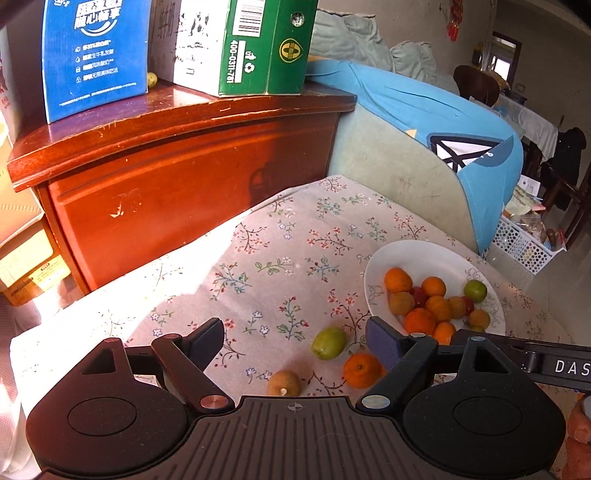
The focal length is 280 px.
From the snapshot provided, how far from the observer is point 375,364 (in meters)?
0.220

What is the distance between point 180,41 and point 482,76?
2.017m

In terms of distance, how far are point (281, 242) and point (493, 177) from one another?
1.067 feet

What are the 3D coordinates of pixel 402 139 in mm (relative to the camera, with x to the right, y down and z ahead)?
(171, -187, 396)

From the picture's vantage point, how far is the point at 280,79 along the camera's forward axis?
268 mm

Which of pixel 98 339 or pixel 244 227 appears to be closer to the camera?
pixel 98 339

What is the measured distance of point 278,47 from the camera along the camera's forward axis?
237 millimetres

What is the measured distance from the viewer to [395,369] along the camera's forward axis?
0.249 feet

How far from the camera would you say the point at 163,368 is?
0.252 ft

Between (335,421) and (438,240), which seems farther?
(438,240)

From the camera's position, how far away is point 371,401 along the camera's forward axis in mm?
60

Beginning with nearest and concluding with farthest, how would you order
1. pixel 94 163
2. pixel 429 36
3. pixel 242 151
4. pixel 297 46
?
pixel 94 163 < pixel 297 46 < pixel 242 151 < pixel 429 36

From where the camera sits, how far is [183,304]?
262 millimetres

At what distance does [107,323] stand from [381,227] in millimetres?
379

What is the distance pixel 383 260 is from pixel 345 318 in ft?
0.322

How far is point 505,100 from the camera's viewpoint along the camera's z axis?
1.483m

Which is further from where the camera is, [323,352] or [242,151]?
[242,151]

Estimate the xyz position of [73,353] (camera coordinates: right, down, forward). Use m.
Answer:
(-0.212, 0.094, 0.187)

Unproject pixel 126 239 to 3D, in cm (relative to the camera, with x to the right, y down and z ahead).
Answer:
(-18.6, -1.7, 26.1)

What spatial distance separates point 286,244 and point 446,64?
2048mm

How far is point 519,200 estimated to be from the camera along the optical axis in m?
0.890

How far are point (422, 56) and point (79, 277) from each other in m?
1.356

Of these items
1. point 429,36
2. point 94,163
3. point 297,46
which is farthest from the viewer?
point 429,36
